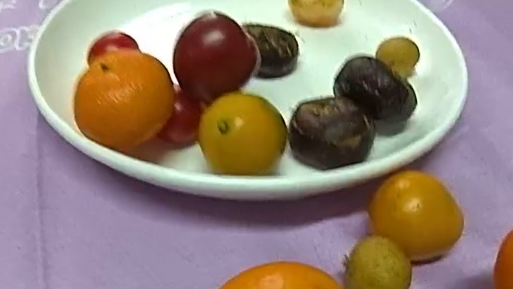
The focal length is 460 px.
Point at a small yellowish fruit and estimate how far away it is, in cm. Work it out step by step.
Pixel: (376, 270)
Opposite edges: (345, 264), (411, 281)
Span in pixels = sqrt((411 - 345)**2 + (281 - 264)**2) = 68 px
Real span ~ 2.7 cm
Depth = focal length * real span / span in pixels = 460 * 2.7 / 68 = 18.3 cm
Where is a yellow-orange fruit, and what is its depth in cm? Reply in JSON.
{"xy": [414, 215], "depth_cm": 17.5}
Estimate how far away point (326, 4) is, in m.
0.293
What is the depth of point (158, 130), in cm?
19.1
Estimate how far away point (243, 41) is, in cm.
19.2
